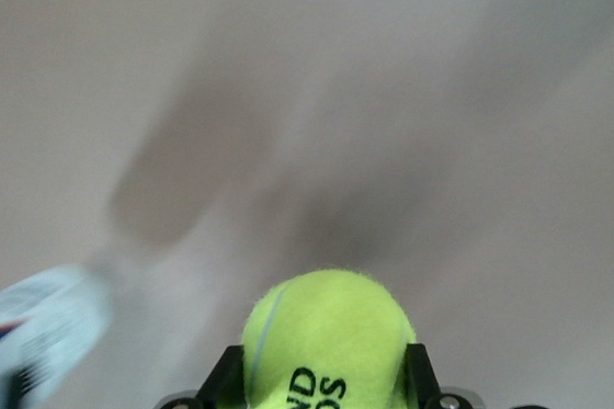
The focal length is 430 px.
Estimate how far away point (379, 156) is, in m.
0.33
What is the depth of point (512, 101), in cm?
29.9
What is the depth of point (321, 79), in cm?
31.0
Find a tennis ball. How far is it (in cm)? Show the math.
Location: (327, 337)
Edge pixels: (244, 357), (403, 376)
Apparent span = sqrt((403 - 244)^2 + (376 - 357)^2) = 160 px
Actual span: about 5.4 cm
Distance from the camera = focal length * actual span / apparent span = 430 * 5.4 / 160 = 14.5 cm
